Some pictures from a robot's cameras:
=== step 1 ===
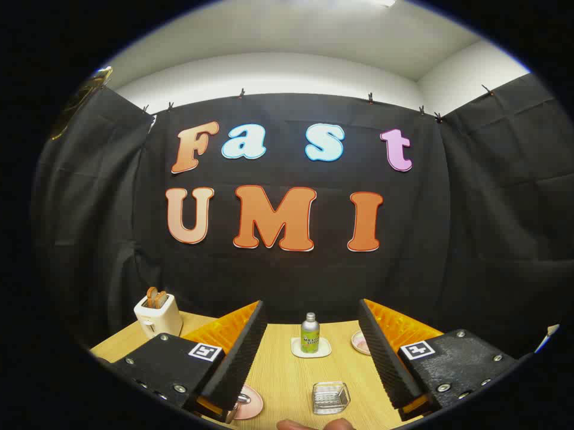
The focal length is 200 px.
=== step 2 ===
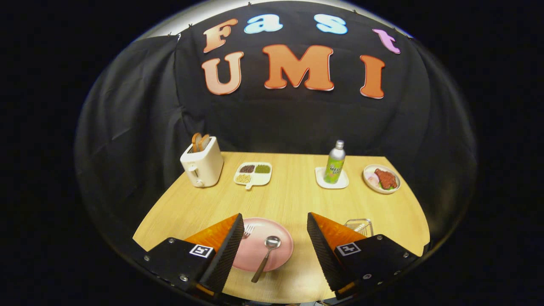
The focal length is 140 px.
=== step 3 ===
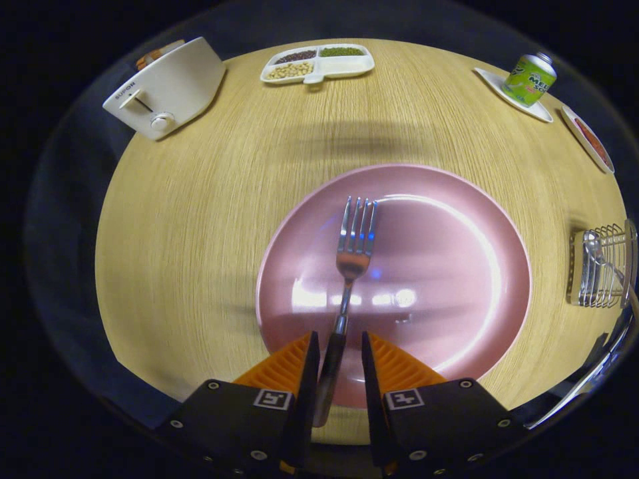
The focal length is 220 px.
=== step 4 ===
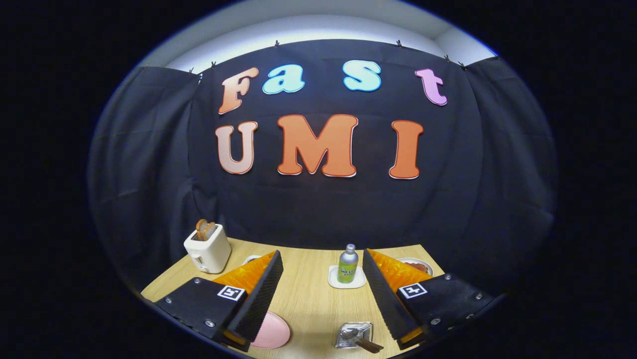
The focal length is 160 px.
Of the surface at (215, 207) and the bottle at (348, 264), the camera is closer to the bottle at (348, 264).
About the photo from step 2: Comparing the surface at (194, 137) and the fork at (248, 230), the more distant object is the surface at (194, 137).
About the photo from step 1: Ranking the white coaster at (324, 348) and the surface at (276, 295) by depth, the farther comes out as the surface at (276, 295).
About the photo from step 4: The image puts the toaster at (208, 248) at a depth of 42 centimeters.
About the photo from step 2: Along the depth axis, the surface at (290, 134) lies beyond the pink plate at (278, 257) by 51 centimeters.
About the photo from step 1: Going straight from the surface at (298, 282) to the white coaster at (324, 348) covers 37 centimeters.
